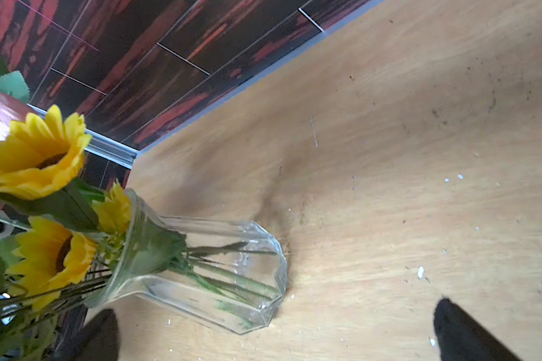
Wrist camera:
side offset the vase (cm; count right as positive) = -6
fingertips to the vase along approach axis (cm) = 16
